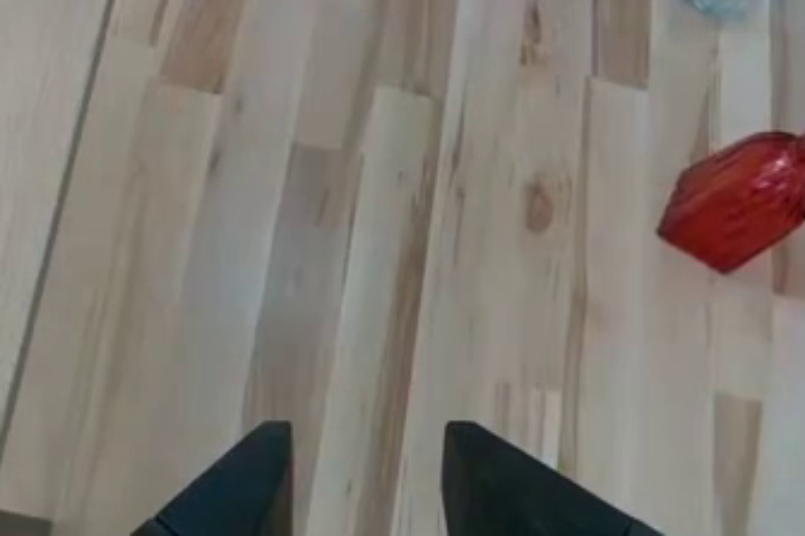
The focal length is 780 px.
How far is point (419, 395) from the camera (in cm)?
42.7
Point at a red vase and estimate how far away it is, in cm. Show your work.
Pixel: (748, 193)
Edges: (741, 143), (795, 229)
Span in the image = sqrt((795 - 741)^2 + (229 - 143)^2) = 102 px
Physical span ≈ 5.5 cm
Distance from the camera = focal length * physical span / span in the image = 780 * 5.5 / 102 = 42.1 cm
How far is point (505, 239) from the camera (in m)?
0.459
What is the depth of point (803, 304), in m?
0.480
